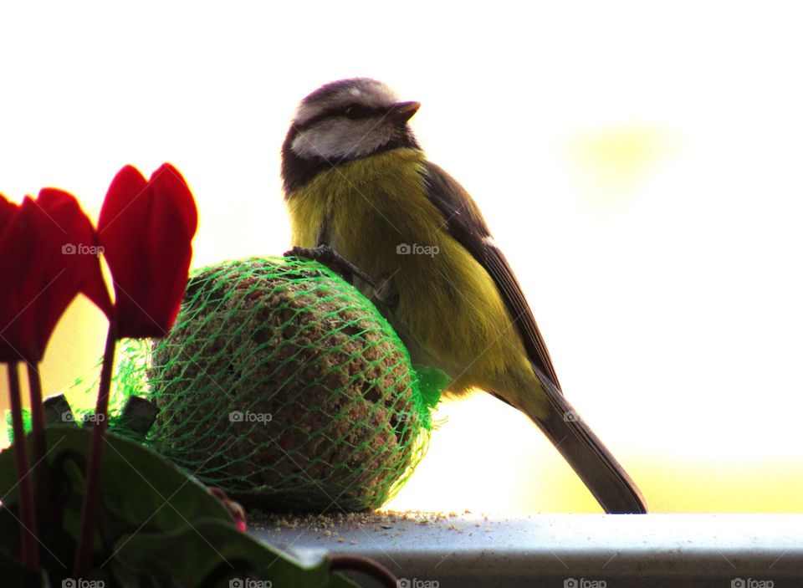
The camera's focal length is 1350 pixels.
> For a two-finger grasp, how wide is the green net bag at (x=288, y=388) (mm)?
59 millimeters
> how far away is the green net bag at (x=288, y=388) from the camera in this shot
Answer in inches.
About 11.1 inches.
